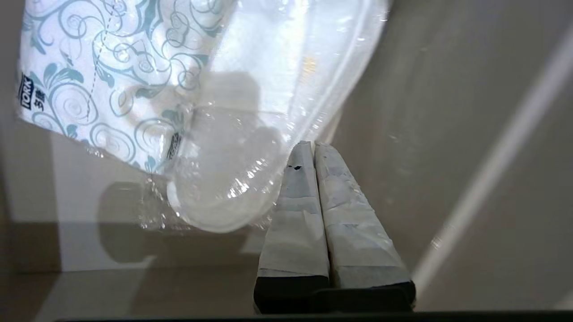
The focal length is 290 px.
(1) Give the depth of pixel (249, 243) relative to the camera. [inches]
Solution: 13.7 inches
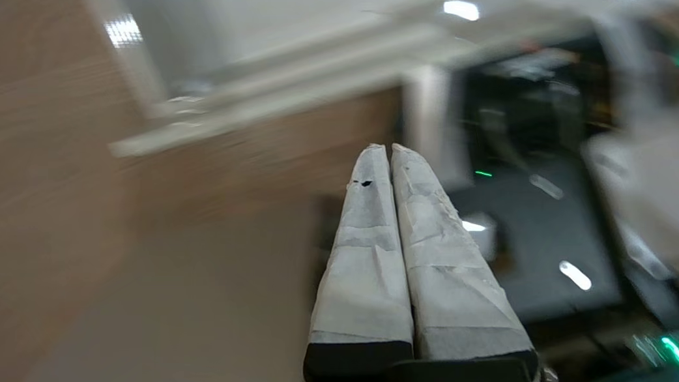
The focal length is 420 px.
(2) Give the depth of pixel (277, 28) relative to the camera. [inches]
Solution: 24.4 inches
